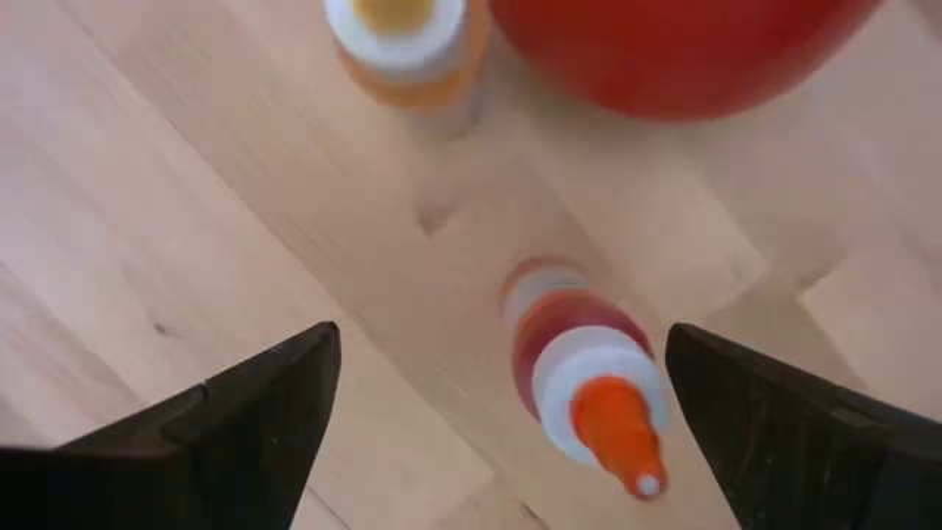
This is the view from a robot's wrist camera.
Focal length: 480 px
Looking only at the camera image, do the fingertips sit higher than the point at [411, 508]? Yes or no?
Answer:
Yes
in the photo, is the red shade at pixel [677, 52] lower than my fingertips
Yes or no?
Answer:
No
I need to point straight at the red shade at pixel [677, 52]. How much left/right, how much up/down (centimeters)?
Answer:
Right 4.0 cm, up 6.4 cm
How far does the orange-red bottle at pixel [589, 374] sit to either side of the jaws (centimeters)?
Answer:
Right 1.4 cm
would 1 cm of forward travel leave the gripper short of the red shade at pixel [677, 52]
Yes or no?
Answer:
Yes
